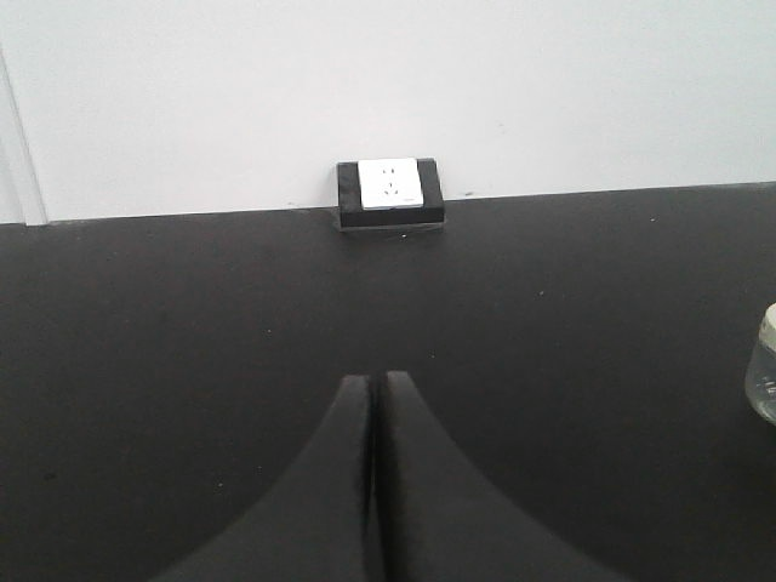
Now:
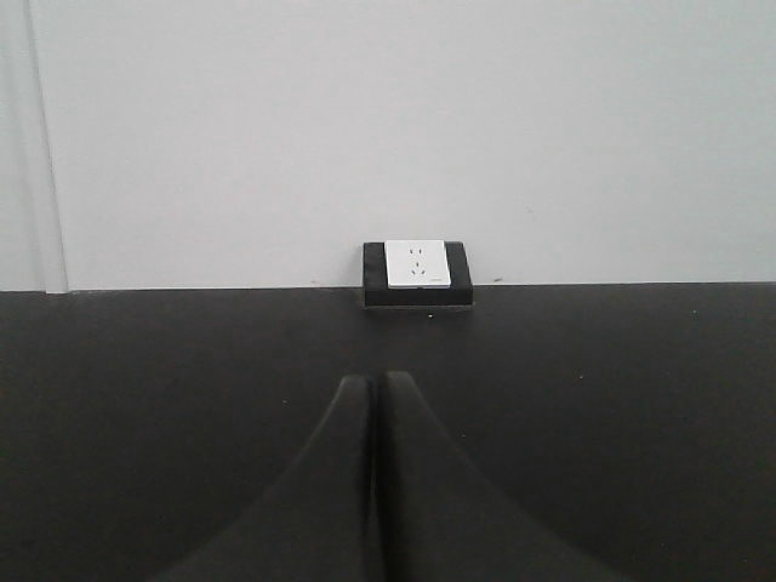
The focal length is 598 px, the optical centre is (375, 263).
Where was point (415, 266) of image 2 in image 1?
[388, 186]
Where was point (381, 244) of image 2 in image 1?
[354, 164]
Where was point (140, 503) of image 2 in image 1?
[145, 437]
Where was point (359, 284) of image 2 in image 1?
[334, 204]
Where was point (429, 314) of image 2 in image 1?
[403, 234]
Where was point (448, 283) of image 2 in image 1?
[420, 202]
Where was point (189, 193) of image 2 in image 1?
[158, 119]
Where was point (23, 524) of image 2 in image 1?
[42, 462]
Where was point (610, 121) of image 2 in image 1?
[581, 30]
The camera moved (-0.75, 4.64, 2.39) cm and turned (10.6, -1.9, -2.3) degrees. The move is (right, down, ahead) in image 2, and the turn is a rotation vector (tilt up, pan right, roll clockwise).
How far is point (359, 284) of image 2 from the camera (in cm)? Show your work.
Same point in image 1: (334, 204)
Lens distortion: small
Corrected for the turn = (334, 204) rotated by (-10.6, 1.9, 2.3) degrees = (354, 314)
Shift in y = 314 - 284 = 30 px
Pixels from centre = 314 - 263 = 51 px
Depth = (focal length × move down - pixels from centre × move ahead) / shift = (598 × 4.64 - 51 × 2.39) / 30 = (2774.72 - 121.89) / 30 = 2652.83 / 30 = 88.4 cm
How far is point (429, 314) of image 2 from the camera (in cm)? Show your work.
Same point in image 1: (403, 234)
Lens distortion: small
Corrected for the turn = (403, 234) rotated by (-10.6, 1.9, 2.3) degrees = (422, 347)
Shift in y = 347 - 314 = 33 px
Pixels from centre = 347 - 263 = 84 px
Depth = (focal length × move down - pixels from centre × move ahead) / shift = (598 × 4.64 - 84 × 2.39) / 33 = (2774.72 - 200.76) / 33 = 2573.96 / 33 = 78.0 cm
